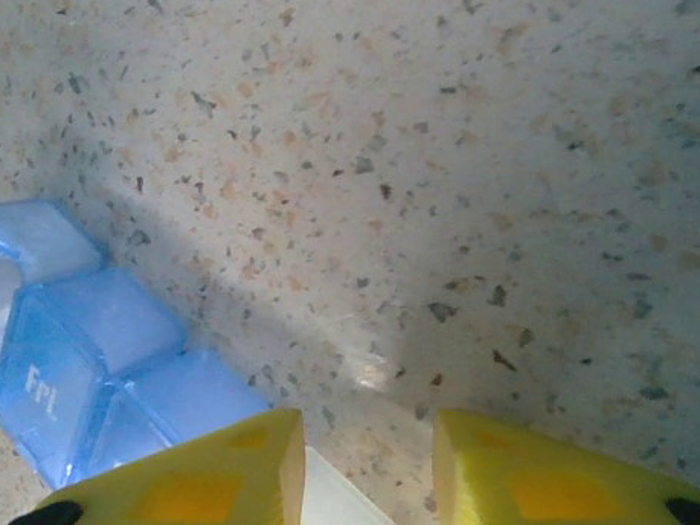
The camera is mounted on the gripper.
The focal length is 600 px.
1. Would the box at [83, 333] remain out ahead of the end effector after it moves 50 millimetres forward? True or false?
False.
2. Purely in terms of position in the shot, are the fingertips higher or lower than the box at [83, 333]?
Lower.
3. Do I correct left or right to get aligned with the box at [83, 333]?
left
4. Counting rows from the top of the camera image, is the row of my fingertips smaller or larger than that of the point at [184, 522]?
Smaller.
